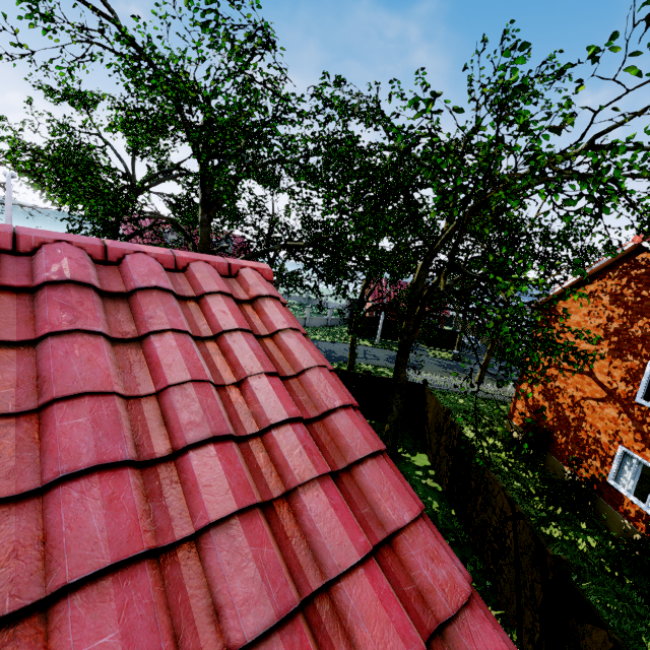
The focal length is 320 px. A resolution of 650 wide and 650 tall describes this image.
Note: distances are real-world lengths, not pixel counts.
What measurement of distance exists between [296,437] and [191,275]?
189 cm

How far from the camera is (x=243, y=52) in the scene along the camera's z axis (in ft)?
24.7

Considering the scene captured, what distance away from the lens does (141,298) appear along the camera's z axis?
2.54 metres

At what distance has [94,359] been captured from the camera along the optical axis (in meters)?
1.93

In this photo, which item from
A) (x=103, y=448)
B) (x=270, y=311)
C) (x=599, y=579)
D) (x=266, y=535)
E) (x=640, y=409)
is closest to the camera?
(x=103, y=448)

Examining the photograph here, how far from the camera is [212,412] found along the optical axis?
79.6 inches

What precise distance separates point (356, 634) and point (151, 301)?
2472 millimetres

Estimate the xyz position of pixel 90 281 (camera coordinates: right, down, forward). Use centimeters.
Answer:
(-172, -32, 238)

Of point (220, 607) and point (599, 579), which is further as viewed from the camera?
point (599, 579)

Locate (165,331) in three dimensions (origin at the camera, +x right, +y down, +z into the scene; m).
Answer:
(-1.17, 0.05, 2.38)

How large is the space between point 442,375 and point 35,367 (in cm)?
2896

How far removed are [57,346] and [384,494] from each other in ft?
7.39

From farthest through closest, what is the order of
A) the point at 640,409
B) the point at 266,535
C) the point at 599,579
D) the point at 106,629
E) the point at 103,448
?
the point at 640,409 > the point at 599,579 > the point at 266,535 > the point at 103,448 > the point at 106,629

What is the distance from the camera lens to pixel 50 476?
1.44 meters

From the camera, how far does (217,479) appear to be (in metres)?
1.74

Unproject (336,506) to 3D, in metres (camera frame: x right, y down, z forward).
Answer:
(0.07, 1.10, 1.98)

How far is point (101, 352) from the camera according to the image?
200cm

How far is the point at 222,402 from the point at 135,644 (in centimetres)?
122

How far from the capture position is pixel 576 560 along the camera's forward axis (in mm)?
9219

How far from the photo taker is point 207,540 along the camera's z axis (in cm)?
157

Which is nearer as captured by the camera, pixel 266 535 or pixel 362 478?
pixel 266 535

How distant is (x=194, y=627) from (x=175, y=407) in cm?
103

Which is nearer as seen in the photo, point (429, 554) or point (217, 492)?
point (217, 492)
